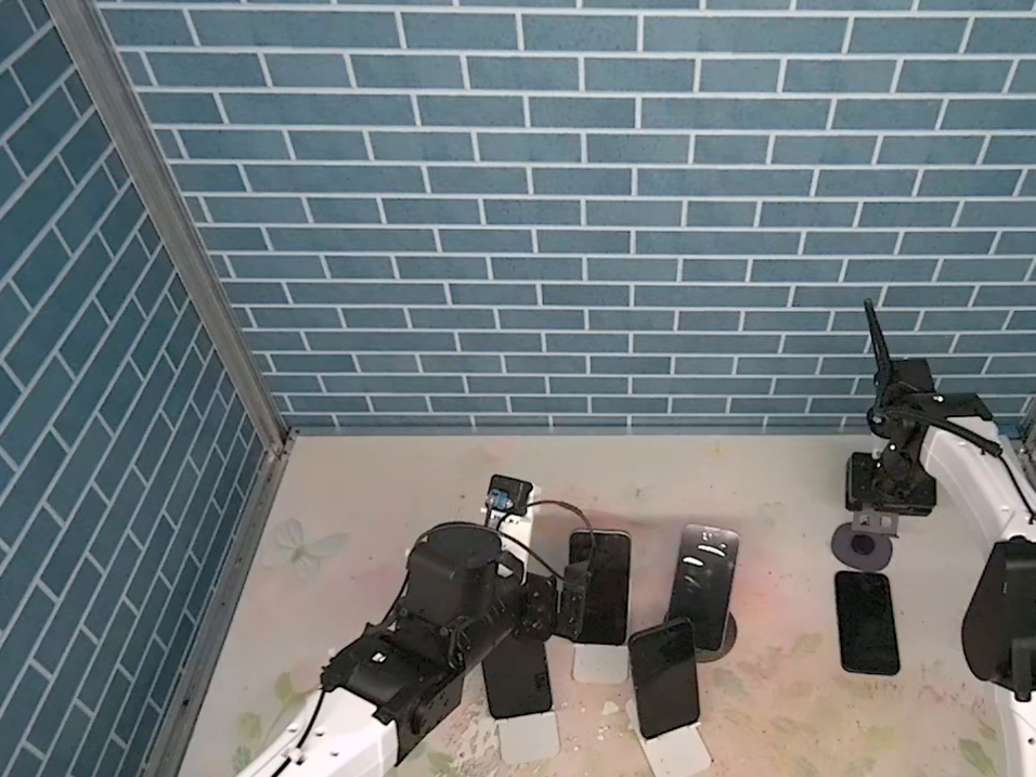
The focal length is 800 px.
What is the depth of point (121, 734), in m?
0.901
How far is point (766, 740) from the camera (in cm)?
92.9
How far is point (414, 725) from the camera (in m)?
0.566
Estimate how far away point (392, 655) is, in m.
0.586
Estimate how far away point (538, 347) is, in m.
1.160
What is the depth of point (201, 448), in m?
1.072
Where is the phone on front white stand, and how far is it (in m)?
(668, 710), 0.886 m
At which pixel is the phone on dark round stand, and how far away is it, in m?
(706, 579), 0.952 m
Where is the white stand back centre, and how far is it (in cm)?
(604, 663), 97.8 cm
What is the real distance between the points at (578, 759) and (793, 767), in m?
0.246
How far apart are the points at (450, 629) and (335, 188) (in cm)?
65.2
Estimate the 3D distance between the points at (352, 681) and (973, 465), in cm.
56.3
